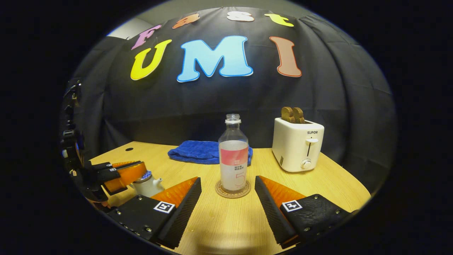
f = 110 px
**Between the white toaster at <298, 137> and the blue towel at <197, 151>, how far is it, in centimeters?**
33.5 cm

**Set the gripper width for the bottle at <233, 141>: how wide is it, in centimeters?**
5.1 cm

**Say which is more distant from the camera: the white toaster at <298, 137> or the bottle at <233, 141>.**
The white toaster

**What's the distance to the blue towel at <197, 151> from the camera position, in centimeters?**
39.8 cm

